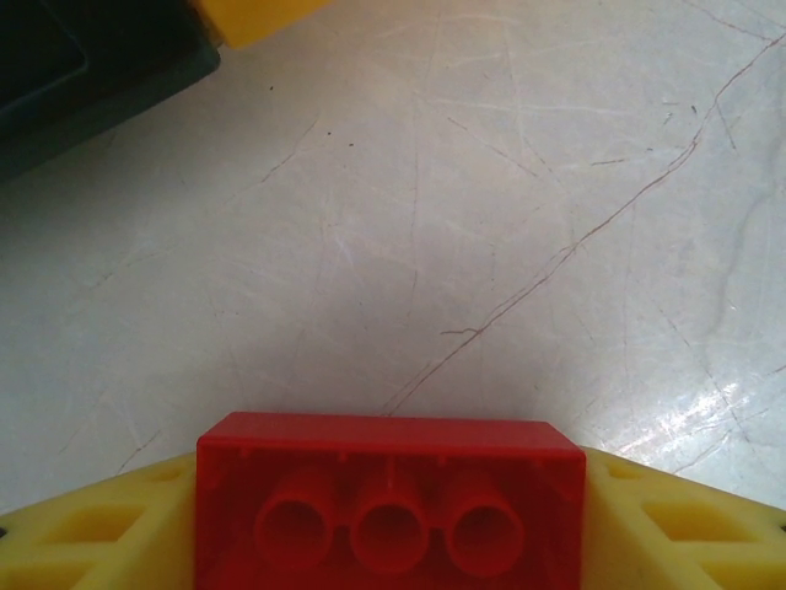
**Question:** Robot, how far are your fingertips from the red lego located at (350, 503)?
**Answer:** Estimated at 17mm.

